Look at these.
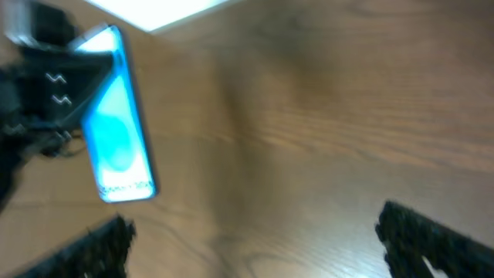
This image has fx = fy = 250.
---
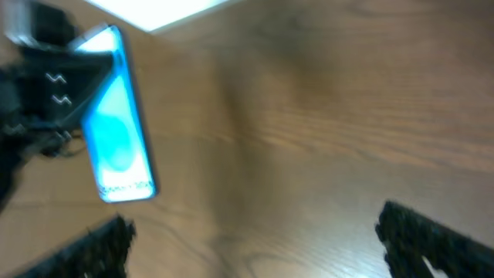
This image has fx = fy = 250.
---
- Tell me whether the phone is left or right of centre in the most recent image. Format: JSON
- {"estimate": "left"}
